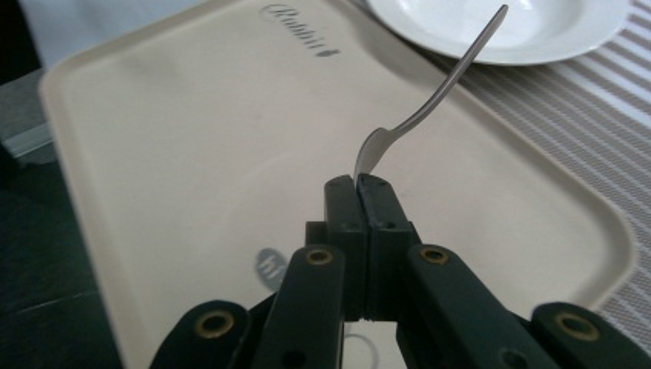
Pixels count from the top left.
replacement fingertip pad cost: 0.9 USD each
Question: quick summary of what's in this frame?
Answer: A dark gripper holds a metal utensil over a cream tray with printed lettering, with a white dish and a striped cloth nearby.

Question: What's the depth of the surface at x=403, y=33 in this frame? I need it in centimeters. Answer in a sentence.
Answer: Its depth is about 25.2cm.

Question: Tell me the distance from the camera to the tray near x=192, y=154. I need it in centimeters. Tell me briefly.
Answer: 24.1cm, roughly.

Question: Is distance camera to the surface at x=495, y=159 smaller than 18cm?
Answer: nope

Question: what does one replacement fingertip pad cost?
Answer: One replacement fingertip pad costs 0.9 USD.

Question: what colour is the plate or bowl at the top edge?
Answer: White

